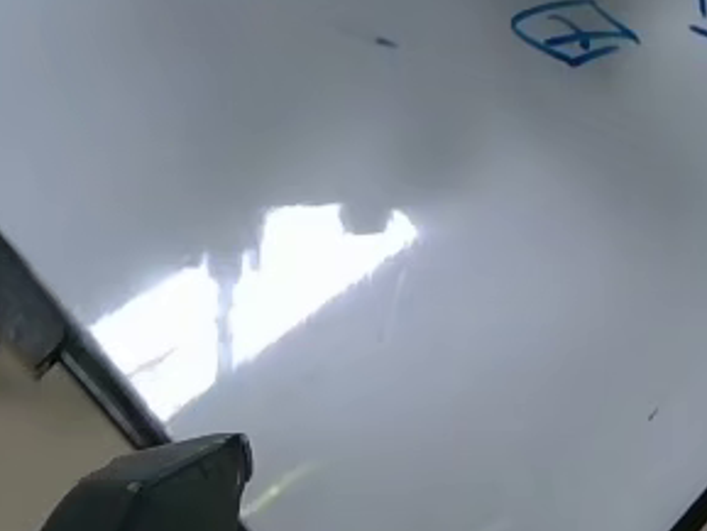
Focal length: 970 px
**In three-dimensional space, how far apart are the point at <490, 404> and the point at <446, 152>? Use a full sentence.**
A straight line from the point at <490, 404> to the point at <446, 152> would be 0.049 metres long.

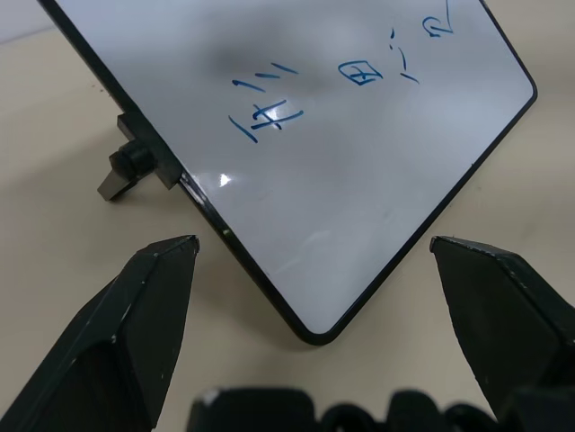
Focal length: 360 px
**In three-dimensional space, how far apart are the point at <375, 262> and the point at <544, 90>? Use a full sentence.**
A straight line from the point at <375, 262> to the point at <544, 90> would be 0.243 metres long.

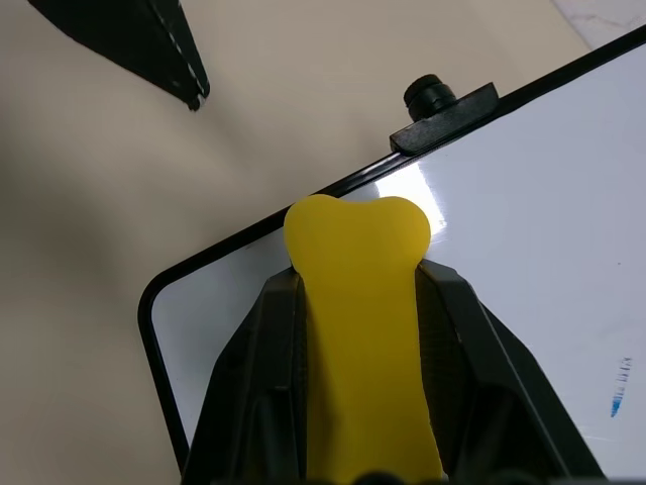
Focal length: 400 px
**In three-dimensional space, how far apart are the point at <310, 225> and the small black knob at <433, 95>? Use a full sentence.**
A straight line from the point at <310, 225> to the small black knob at <433, 95> would be 0.054 metres long.

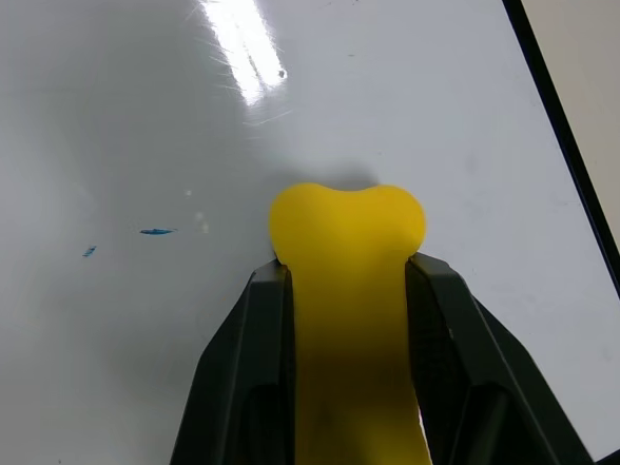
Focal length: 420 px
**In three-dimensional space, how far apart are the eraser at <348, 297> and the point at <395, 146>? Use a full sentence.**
A straight line from the eraser at <348, 297> to the point at <395, 146> would be 0.046 metres long.

